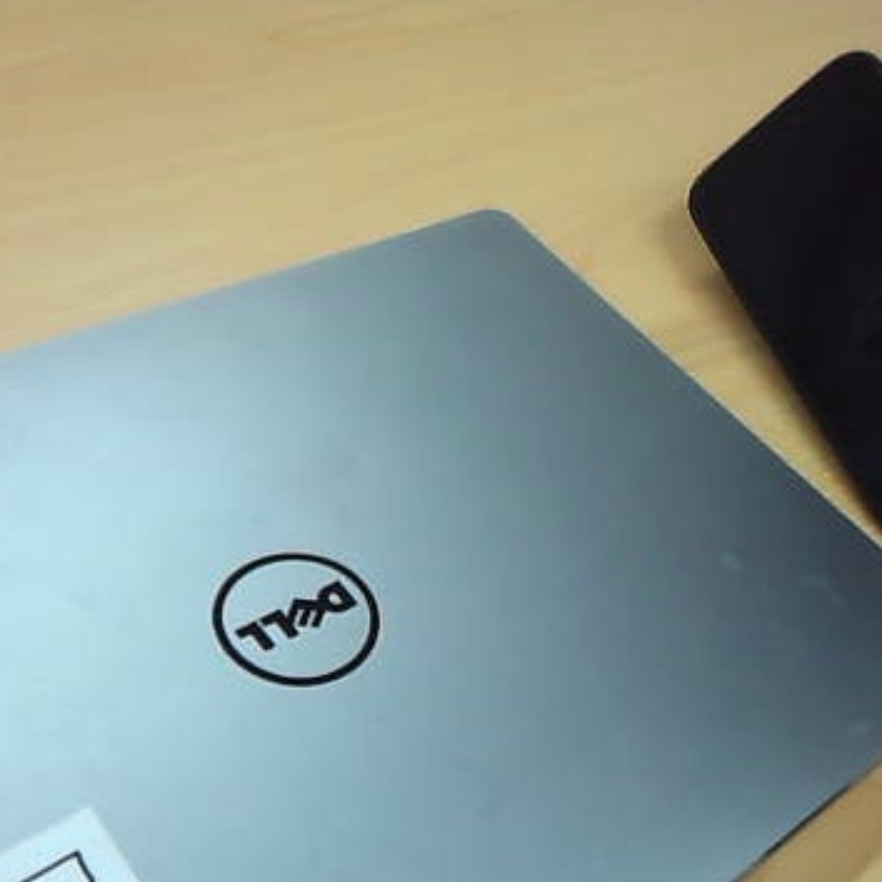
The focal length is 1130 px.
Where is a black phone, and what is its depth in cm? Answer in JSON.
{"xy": [823, 203], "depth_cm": 40.0}
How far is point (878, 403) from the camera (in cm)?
37.6
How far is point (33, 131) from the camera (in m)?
0.409
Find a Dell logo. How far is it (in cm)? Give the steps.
Position in the image: (296, 615)
Edge pixels: (213, 619), (378, 619)
Size in pixels = 378 − 213 = 165 px
True size ≈ 4.0 cm
Depth = focal length × true size / size in pixels = 1130 × 4.0 / 165 = 27.4 cm
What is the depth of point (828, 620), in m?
0.316
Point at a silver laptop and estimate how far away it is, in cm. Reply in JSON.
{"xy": [428, 638], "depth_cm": 28.3}
